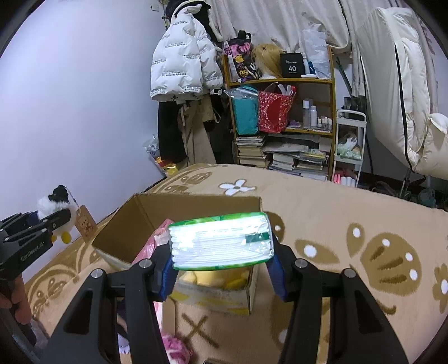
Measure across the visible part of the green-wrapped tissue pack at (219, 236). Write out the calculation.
True span ≈ 2.9 cm
Edges: (217, 215), (224, 269)
Span in the image = √((224 − 217)² + (269 − 215)²) = 54 px
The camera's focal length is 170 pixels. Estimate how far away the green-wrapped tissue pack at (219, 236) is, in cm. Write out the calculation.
Depth = focal length × true span / span in the image = 170 × 2.9 / 54 = 9.1 cm
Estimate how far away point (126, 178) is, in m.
1.17
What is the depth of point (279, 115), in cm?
91.1
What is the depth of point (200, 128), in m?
1.16
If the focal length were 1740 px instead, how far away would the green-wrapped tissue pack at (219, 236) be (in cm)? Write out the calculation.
Depth = focal length × true span / span in the image = 1740 × 2.9 / 54 = 93.4 cm
